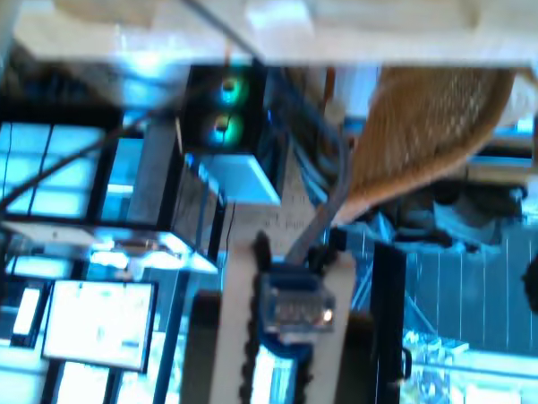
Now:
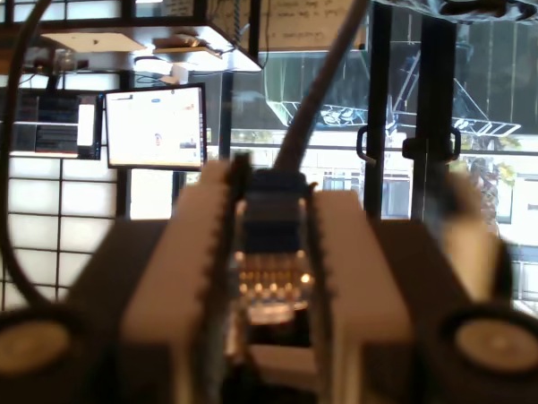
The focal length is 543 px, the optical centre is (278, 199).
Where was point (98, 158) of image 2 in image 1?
[32, 346]
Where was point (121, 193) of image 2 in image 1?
[48, 389]
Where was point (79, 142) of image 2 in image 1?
[15, 328]
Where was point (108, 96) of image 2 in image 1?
[57, 283]
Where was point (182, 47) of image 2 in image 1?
[141, 247]
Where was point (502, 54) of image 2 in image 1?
[450, 274]
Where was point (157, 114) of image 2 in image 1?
[105, 307]
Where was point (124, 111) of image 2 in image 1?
[71, 300]
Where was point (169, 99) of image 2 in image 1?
[120, 294]
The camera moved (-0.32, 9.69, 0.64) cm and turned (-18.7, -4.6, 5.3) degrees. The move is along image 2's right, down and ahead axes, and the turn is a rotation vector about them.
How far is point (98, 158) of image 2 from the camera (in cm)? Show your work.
Match in image 1: (32, 346)
Lens distortion: small
With the camera's turn undone = (32, 346) rotated by (18.7, 4.6, -5.3) degrees = (97, 182)
Parallax in y = 182 − 158 = 24 px
Pixels from centre = 182 − 199 = -17 px
Depth = (focal length × move down − pixels from centre × move ahead) / parallax = (543 × 9.69 − (-17) × 0.64) / 24 = (5261.67 − (-10.88)) / 24 = 5272.55 / 24 = 219.7 cm
